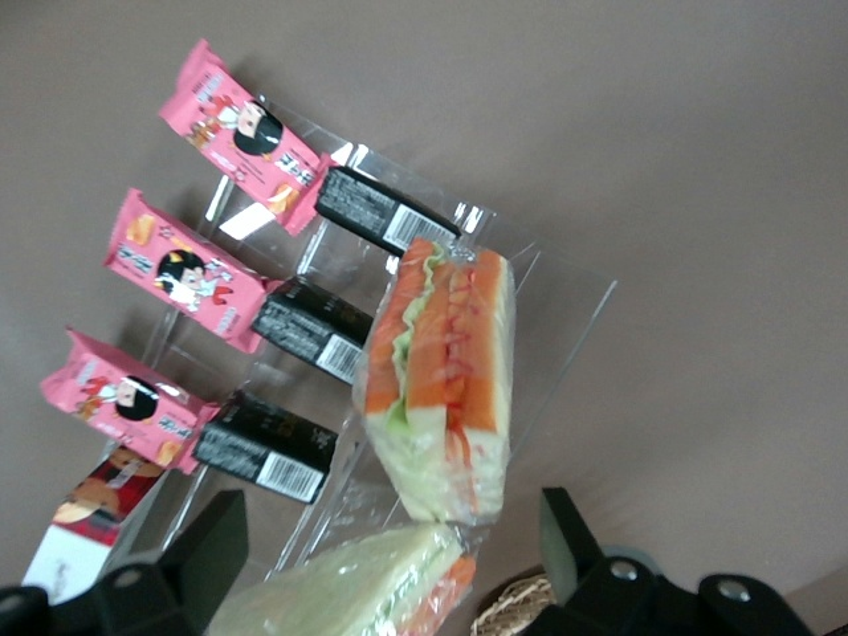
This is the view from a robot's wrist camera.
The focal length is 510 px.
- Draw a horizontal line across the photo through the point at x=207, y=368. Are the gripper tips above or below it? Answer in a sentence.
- The gripper tips appear below the point at x=207, y=368 in the photo.
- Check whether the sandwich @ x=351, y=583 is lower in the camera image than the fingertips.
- Yes.
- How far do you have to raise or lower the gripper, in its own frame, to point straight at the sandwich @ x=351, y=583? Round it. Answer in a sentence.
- For the arm to point straight at the sandwich @ x=351, y=583, its up/down shift in the gripper's own frame is 9 cm down.
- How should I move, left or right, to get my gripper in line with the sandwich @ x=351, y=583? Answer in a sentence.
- To line up with the sandwich @ x=351, y=583, the gripper must shift left.
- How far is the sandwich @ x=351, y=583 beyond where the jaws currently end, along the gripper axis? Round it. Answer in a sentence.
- In the gripper's forward direction, the gap from the tips to the sandwich @ x=351, y=583 measures 9 cm.
